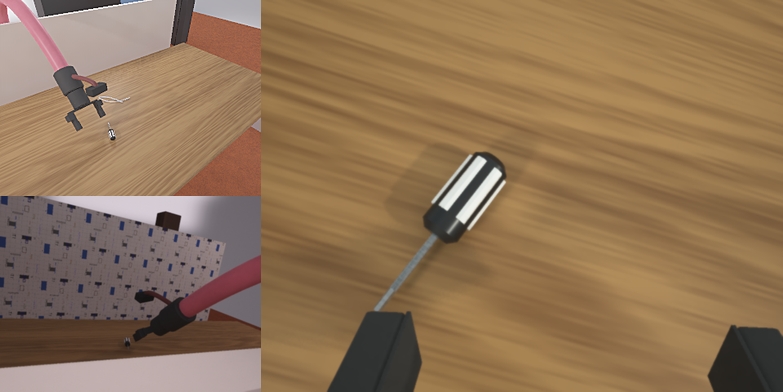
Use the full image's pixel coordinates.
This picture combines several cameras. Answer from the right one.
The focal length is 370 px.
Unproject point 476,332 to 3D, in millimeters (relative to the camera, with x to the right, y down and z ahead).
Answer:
(-19, 58, 156)

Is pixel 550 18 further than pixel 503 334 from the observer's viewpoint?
Yes

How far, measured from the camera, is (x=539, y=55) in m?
0.19

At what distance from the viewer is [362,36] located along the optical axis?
0.601ft

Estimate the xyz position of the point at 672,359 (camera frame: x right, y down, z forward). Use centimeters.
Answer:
(6.7, 7.2, 16.4)

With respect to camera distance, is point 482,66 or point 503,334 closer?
point 503,334

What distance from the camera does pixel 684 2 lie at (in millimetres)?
215

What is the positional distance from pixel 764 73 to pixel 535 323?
0.19m

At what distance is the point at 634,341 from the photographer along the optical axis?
6.46 inches

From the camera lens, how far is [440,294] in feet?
0.52

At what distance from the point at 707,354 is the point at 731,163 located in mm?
96

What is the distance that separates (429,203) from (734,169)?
0.15m

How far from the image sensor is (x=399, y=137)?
0.567 feet

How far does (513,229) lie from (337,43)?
0.12 meters

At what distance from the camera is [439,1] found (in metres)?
0.19

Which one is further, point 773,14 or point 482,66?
point 773,14

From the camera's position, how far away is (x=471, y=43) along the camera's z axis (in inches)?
7.48

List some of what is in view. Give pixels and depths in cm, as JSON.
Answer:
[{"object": "screwdriver", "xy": [455, 209], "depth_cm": 14.9}]
